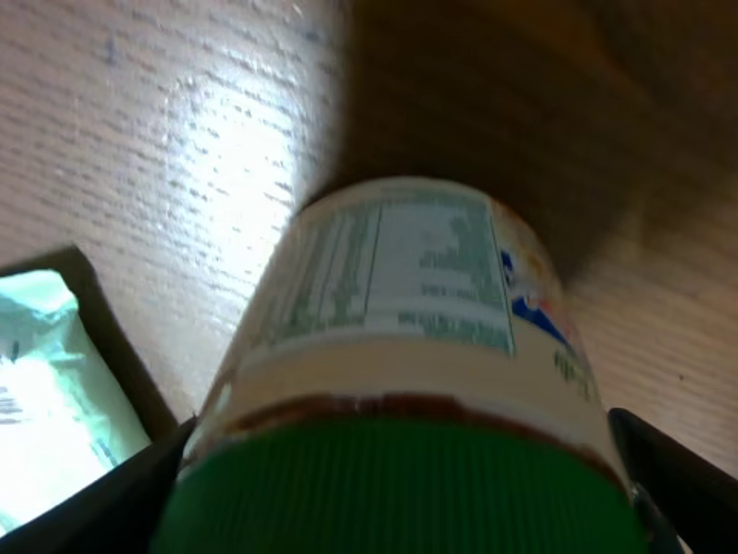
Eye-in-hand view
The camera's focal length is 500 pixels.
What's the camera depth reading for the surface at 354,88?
Roughly 0.095 metres.
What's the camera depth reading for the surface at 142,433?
Roughly 0.156 metres.
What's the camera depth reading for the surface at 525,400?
Roughly 0.061 metres.
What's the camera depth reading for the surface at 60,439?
Roughly 0.142 metres.
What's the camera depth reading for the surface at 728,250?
Roughly 0.106 metres.
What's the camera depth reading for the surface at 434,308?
Roughly 0.070 metres.
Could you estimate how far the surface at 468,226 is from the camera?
Approximately 0.089 metres.
